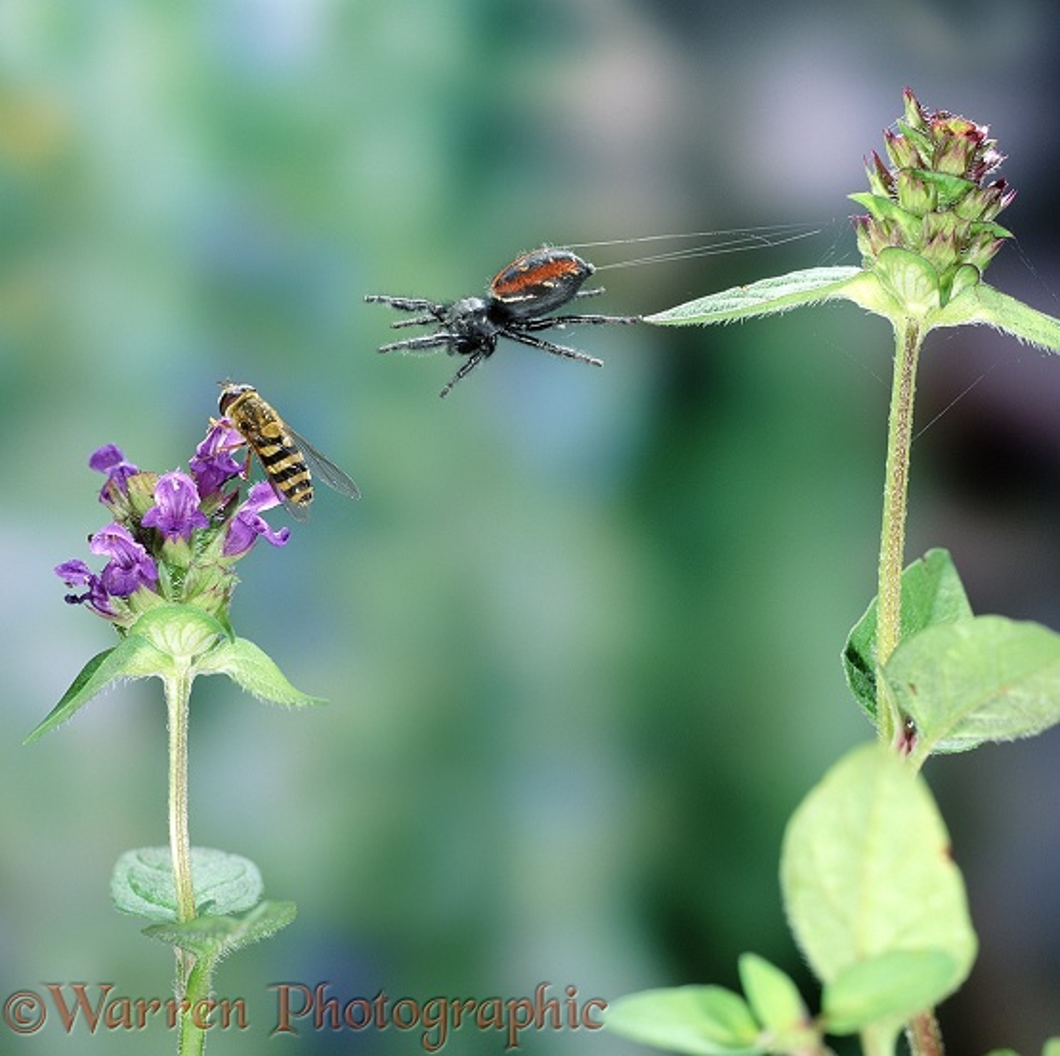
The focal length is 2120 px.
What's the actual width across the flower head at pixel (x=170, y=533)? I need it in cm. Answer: My estimate is 1.6 centimeters.
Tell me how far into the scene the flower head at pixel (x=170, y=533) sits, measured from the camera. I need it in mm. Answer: About 143 millimeters from the camera.
